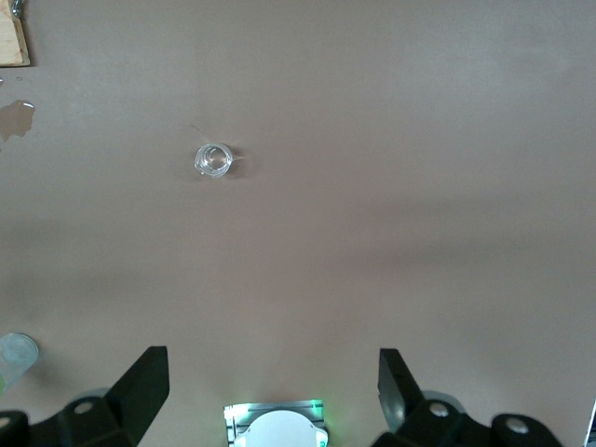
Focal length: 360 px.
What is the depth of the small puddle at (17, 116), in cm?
54.0
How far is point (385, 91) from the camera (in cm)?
56.2
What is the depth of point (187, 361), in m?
0.68
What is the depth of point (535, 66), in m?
0.56
